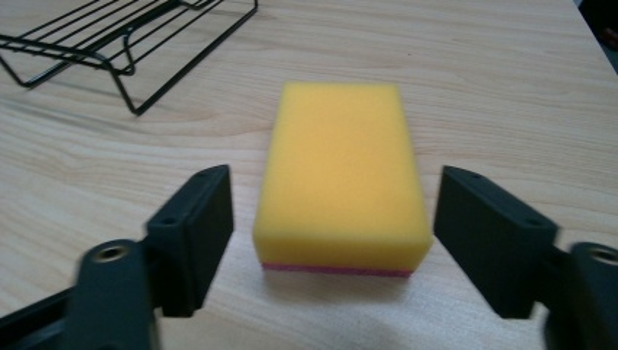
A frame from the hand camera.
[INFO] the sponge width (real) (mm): 68
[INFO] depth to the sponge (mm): 127
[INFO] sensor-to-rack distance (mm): 295
